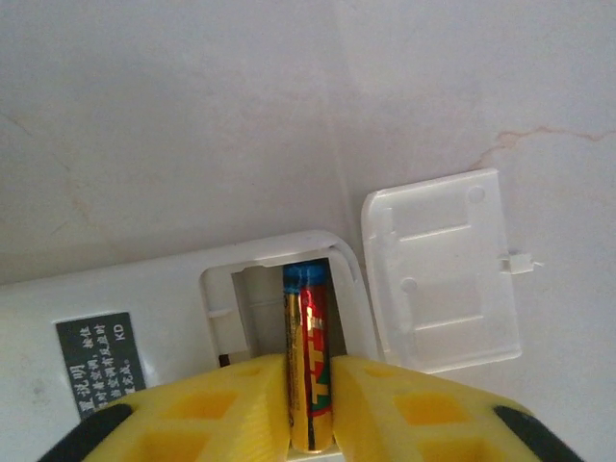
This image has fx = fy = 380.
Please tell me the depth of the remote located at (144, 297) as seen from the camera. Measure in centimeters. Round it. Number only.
8
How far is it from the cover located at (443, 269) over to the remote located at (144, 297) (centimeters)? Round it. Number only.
7
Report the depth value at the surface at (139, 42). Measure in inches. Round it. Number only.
3
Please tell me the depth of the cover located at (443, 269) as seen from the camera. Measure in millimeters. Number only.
93
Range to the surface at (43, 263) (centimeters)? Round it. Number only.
10
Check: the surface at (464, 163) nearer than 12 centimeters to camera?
Yes.
